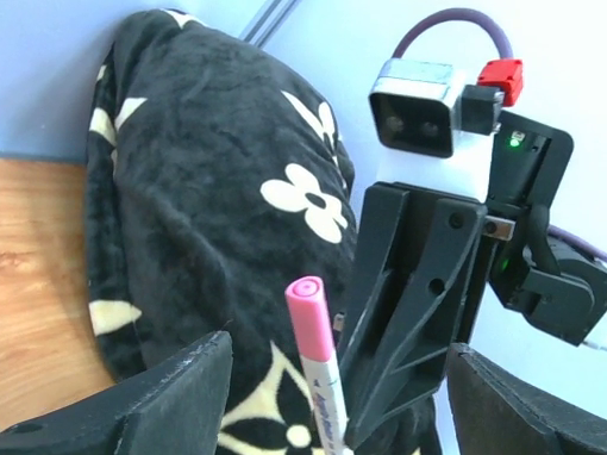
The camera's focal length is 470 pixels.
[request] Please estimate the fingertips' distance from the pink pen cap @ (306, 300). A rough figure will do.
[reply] About 0.02 m from the pink pen cap @ (306, 300).
